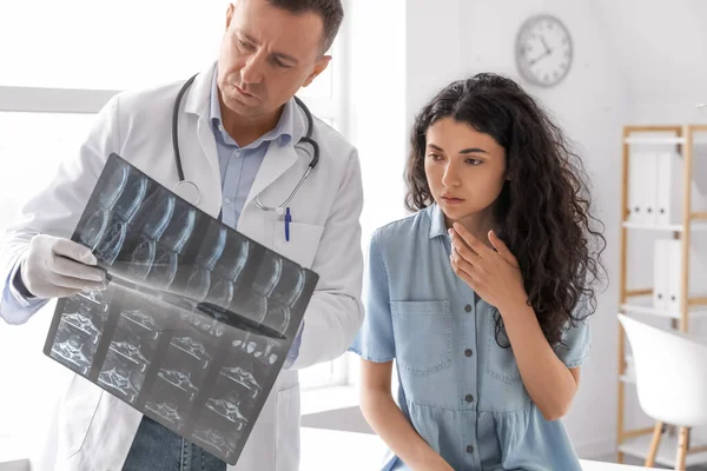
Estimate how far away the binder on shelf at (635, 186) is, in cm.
374.4
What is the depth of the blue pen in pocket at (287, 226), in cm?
135.5
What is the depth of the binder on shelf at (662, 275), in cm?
365.6
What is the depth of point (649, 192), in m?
3.678
